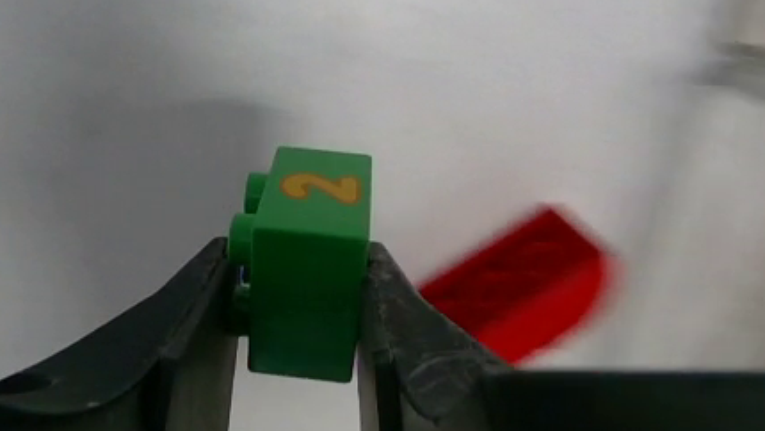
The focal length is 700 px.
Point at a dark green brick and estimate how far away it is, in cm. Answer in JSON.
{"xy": [305, 259], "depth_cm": 11.8}
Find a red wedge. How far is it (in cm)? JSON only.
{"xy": [516, 284], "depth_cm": 19.4}
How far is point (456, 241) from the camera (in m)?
0.203
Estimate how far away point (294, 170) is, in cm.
13.7
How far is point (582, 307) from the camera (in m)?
0.184
